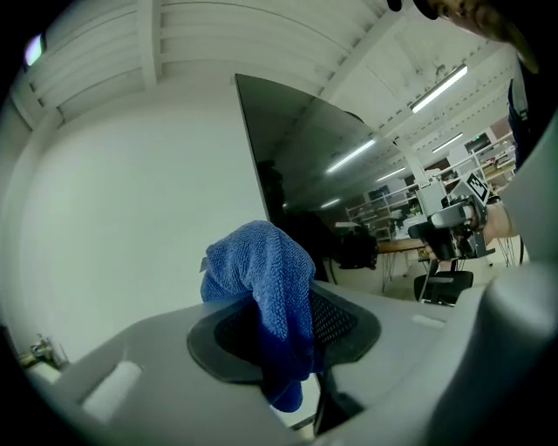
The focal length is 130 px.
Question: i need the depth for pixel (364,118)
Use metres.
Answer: About 1.69 m.

